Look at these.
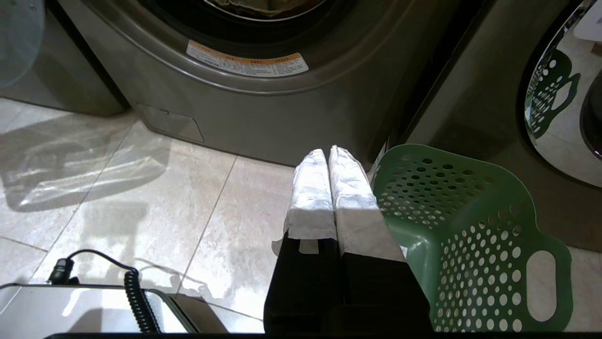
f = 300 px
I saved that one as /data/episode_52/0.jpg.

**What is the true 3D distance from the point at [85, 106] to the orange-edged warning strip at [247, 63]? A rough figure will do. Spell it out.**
Six hundred twelve millimetres.

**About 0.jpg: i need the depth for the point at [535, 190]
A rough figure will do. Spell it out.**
Six hundred thirty-one millimetres.

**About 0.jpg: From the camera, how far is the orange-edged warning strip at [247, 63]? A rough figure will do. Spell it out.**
Five hundred eighty-eight millimetres.

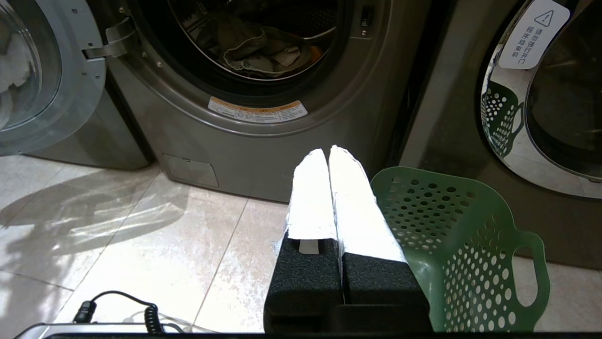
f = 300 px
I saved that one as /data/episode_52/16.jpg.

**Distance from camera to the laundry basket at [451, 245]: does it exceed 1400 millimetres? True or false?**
False.

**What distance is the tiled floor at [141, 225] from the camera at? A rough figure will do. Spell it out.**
Nine hundred twenty-seven millimetres.

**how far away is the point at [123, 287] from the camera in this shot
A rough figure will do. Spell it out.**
Eight hundred eight millimetres.

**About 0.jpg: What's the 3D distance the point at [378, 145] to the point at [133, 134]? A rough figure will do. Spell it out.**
Seven hundred twenty millimetres.

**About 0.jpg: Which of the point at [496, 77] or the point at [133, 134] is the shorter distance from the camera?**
The point at [496, 77].

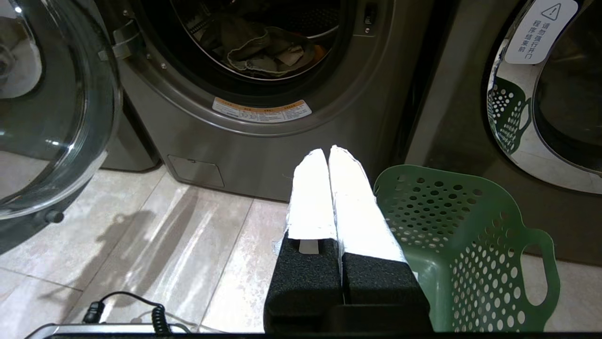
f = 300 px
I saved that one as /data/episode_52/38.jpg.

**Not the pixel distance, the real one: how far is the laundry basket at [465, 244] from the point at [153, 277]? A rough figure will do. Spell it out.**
Eight hundred fifteen millimetres.

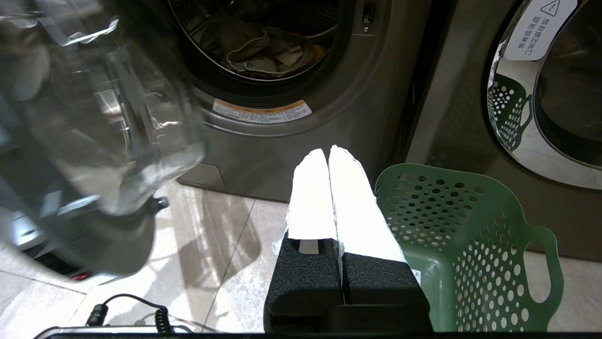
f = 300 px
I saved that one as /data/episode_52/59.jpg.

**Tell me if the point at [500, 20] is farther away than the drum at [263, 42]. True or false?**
False.

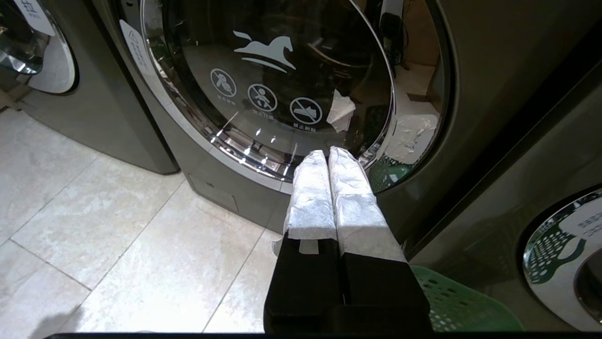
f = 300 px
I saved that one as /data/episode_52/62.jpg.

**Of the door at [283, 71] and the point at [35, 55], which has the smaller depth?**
The door at [283, 71].

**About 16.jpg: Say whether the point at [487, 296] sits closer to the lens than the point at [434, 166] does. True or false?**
True.

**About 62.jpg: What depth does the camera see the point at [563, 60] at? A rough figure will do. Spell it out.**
Two hundred seventy-four millimetres.

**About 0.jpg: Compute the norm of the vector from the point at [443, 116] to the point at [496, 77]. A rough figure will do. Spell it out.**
One hundred twenty-four millimetres.

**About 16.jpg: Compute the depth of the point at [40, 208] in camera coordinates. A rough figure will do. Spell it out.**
Nine hundred seventy-three millimetres.

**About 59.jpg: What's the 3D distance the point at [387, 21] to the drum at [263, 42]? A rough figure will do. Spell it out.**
Three hundred sixty-eight millimetres.

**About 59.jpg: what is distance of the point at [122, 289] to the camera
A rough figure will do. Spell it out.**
Eight hundred twenty millimetres.

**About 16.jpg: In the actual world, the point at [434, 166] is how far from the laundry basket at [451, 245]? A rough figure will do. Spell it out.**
Two hundred eleven millimetres.

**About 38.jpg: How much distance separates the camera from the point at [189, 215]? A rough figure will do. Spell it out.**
Nine hundred fifty-eight millimetres.

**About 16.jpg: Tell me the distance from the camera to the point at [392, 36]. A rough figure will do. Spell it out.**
Four hundred ninety-two millimetres.

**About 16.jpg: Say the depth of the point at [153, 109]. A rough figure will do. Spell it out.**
Seven hundred sixty-three millimetres.

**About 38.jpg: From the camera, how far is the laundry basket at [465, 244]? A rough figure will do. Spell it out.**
Seven hundred fifteen millimetres.

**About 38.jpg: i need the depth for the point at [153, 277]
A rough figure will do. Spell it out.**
Eight hundred thirty millimetres.

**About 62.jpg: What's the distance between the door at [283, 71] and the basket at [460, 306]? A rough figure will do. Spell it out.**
Six hundred six millimetres.

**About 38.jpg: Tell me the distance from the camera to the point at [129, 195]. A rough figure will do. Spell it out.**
One thousand fifteen millimetres.

